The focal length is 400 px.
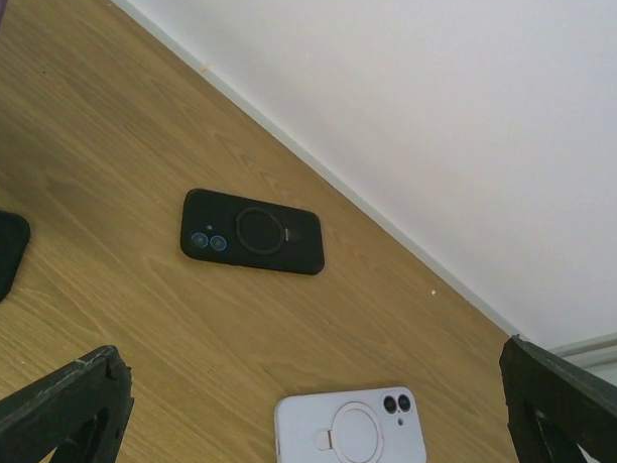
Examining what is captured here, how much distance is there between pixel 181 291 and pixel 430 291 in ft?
1.010

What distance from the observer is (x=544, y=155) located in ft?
1.294

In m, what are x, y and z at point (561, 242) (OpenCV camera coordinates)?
(0.293, 0.013, 0.450)

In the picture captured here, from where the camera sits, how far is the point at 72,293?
0.310 meters

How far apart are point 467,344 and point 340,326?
0.186 m

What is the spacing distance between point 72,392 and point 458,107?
415 millimetres

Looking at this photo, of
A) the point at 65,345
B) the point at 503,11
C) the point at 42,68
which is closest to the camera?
the point at 65,345

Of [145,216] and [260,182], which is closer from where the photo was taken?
[145,216]

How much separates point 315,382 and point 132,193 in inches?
9.74

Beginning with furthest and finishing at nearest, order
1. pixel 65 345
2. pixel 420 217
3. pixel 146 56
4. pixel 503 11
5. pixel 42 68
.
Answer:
1. pixel 420 217
2. pixel 146 56
3. pixel 42 68
4. pixel 503 11
5. pixel 65 345

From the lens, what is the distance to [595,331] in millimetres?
512

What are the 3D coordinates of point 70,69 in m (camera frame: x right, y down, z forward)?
(-0.244, -0.166, 0.402)

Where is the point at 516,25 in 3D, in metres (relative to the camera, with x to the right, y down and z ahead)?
(0.180, -0.177, 0.334)

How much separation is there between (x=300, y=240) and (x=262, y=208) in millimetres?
53

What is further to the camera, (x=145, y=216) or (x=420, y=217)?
(x=420, y=217)

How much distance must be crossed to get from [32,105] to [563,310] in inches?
25.57

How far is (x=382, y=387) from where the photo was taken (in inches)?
15.79

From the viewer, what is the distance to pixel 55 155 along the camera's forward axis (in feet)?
1.160

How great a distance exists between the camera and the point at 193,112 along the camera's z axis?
1.487 feet

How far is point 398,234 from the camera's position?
1.759ft

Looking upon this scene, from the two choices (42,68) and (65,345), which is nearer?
(65,345)

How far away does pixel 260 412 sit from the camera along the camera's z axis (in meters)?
0.334

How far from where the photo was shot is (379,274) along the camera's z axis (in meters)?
0.472
